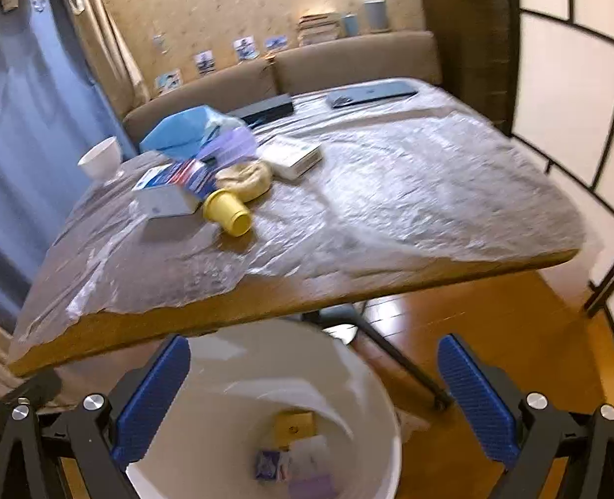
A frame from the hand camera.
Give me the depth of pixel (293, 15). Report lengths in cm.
about 132.0 centimetres

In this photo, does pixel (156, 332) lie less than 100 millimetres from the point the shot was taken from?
no

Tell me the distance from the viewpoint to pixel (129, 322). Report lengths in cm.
about 23.2 centimetres

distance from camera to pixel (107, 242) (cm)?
about 33.1 centimetres

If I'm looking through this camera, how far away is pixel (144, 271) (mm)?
about 272 millimetres

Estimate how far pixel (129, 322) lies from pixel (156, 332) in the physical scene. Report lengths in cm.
about 3.7 centimetres

